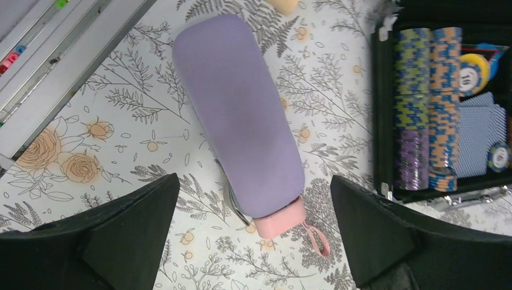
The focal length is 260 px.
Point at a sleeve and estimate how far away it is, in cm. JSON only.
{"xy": [242, 115], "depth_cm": 21.6}
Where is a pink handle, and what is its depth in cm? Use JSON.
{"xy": [279, 220], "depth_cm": 24.7}
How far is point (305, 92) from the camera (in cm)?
28.5
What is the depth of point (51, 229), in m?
0.07
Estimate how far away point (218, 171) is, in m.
0.27
